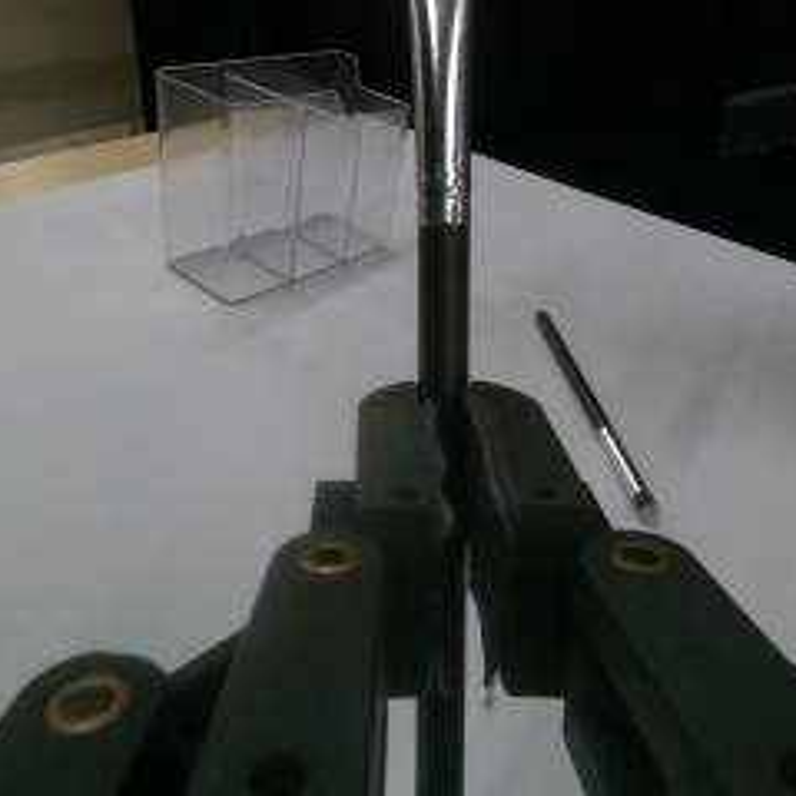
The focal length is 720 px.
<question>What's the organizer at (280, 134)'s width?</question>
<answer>13.0 centimeters</answer>
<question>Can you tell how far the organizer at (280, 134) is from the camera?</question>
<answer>32.9 centimeters</answer>
